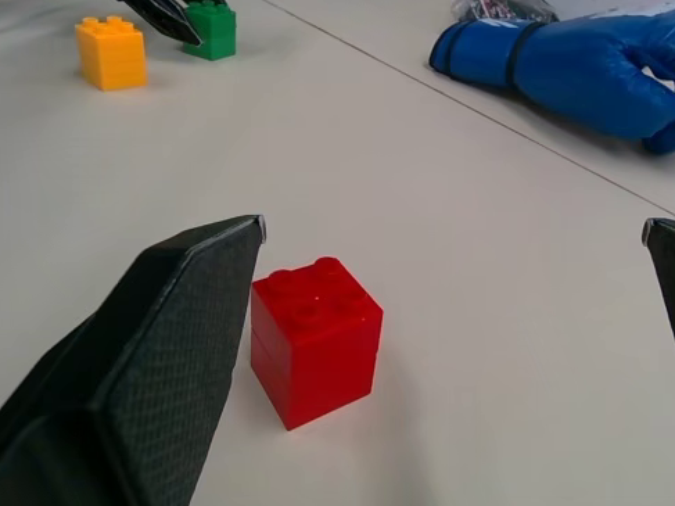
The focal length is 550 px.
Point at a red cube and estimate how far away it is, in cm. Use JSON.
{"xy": [313, 340], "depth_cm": 15.3}
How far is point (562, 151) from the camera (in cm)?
39.6
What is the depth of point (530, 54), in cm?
45.1
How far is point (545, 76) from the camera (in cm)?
43.2
